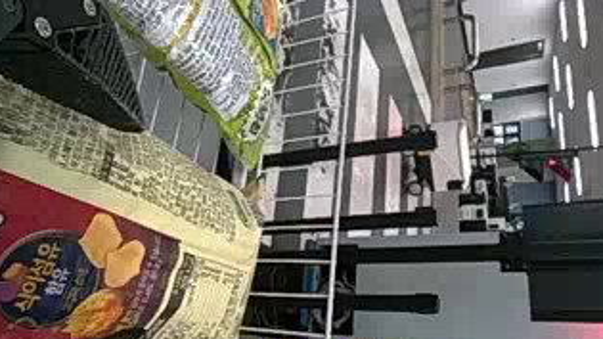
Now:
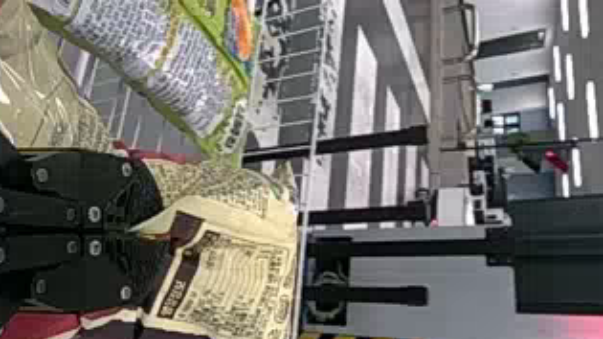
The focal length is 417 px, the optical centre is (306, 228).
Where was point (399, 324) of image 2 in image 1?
[407, 333]
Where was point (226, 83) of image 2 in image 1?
[253, 60]
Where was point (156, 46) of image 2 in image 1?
[181, 11]
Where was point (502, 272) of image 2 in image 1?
[517, 279]
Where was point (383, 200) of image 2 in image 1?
[387, 207]
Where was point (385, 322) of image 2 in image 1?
[393, 331]
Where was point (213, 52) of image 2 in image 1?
[240, 25]
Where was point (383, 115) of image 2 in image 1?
[386, 123]
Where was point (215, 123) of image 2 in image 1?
[240, 105]
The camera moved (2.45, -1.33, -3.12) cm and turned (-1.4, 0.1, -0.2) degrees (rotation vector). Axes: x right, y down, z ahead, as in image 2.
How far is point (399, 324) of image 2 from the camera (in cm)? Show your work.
Match in image 1: (407, 333)
Lens distortion: small
Without the rotation = (407, 333) rotated by (1.4, -0.1, 0.2) degrees = (405, 323)
Shift in x = 405 - 399 = 6 px, too small to triangulate
Depth ~ 198.7 cm
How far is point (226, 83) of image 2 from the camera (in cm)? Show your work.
Match in image 1: (253, 60)
Lens distortion: small
Without the rotation = (253, 60) rotated by (1.4, -0.1, 0.2) degrees = (252, 48)
Shift in y = 48 - 83 = -35 px
Pixels from centre = 48 - 228 = -180 px
Depth = (focal length * move down - pixels from centre * move ahead) / shift = (417 * (-1.33) - (-180) * (-3.12)) / (-35) = (-554.61 - 561.6) / (-35) = -1116.21 / (-35) = 31.9 cm
